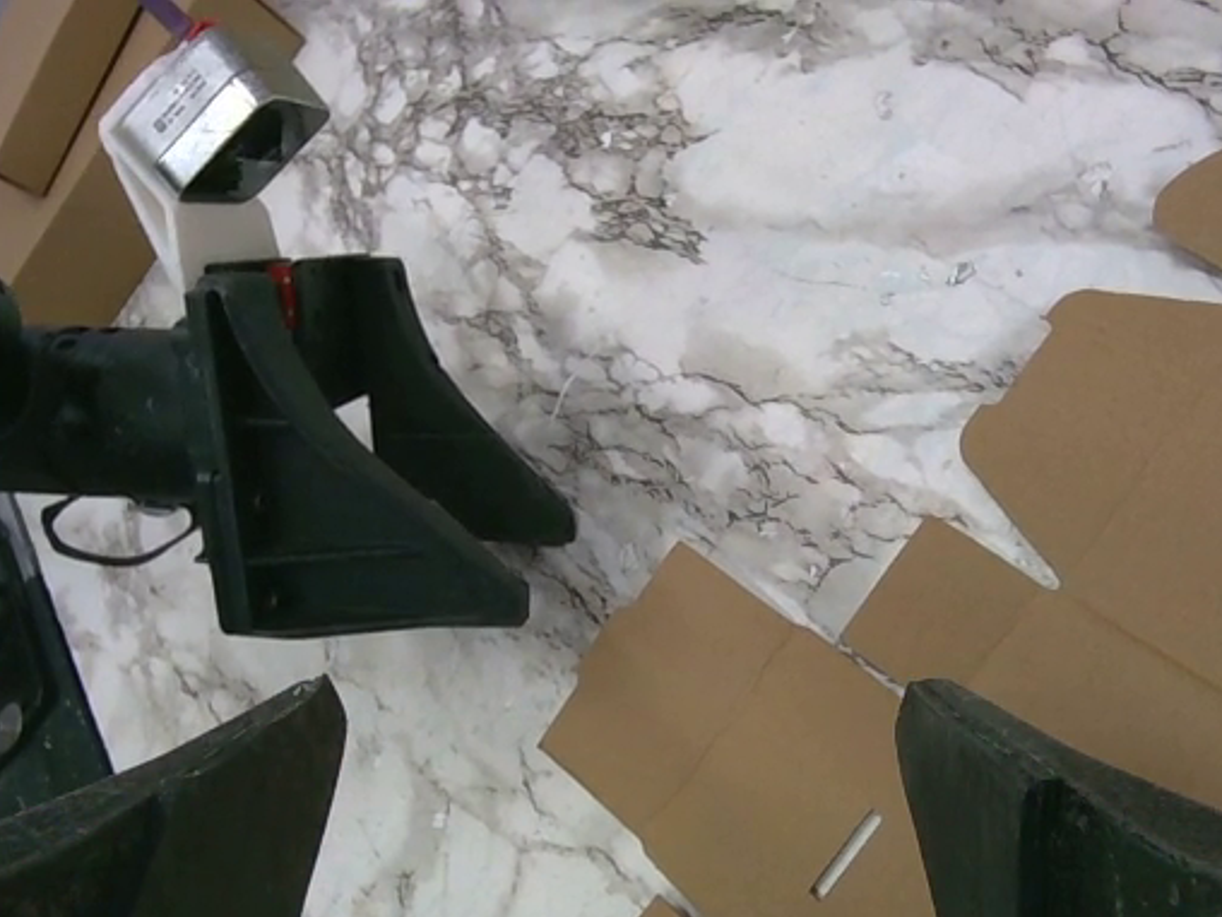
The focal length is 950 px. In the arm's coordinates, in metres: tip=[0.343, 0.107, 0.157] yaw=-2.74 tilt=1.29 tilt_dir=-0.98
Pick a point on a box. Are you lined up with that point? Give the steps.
Box: at (1211, 465)
Where the gripper would land if lowered straight down: (905, 793)
Gap right in the picture ≈ 0.090 m
Gap up in the picture ≈ 0.077 m
Picture right, in the arm's axes = (cos(yaw), sin(yaw)) = (cos(-2.74), sin(-2.74)) = (-0.920, -0.391)
Picture up, in the arm's axes = (-sin(yaw), cos(yaw)) = (0.391, -0.920)
Move = gap right × picture right + gap up × picture up = 0.090 × (-0.920, -0.391) + 0.077 × (0.391, -0.920) = (-0.053, -0.106) m
Goal = tip + move = (0.343, 0.107) + (-0.053, -0.106) = (0.290, 0.001) m
Length of the move = √((-0.053)² + (-0.106)²) = 0.119 m
Lined up (within 0.02 m)? 0.119 ≥ 0.02, so no
